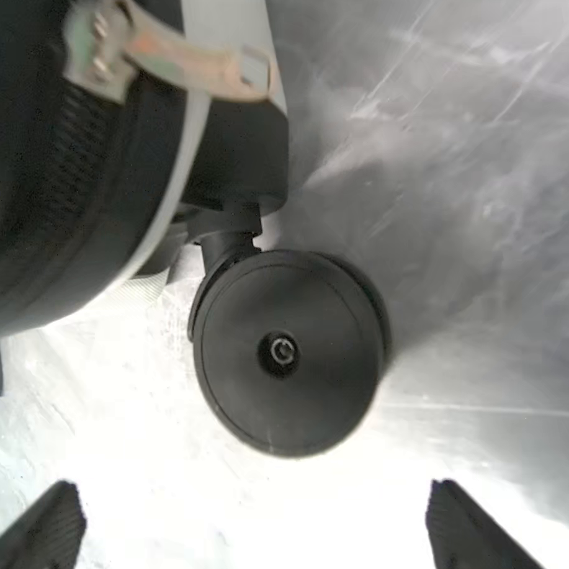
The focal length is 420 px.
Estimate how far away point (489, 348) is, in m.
0.131
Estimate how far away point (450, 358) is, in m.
0.137
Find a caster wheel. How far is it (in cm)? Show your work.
Position in the image: (288, 331)
Opposite edges: (197, 308), (374, 392)
Apparent span = √((374 − 197)² + (392 − 308)²) = 196 px
Real span ≈ 5.6 cm
Depth = focal length × real span / apparent span = 420 × 5.6 / 196 = 12.0 cm
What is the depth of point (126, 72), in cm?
7.2
